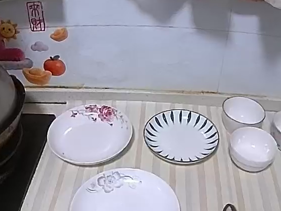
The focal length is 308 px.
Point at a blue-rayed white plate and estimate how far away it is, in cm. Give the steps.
Location: (181, 136)
Edges: (143, 137), (219, 137)
Apparent size = 219 - 143 = 76 px
Real size ≈ 18.6 cm
Distance = focal length * real size / apparent size = 308 * 18.6 / 76 = 75.4 cm
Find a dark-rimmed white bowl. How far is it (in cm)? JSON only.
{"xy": [243, 113], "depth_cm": 75.0}
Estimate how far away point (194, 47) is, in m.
0.736
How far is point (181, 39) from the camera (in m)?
0.722
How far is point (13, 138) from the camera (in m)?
0.656
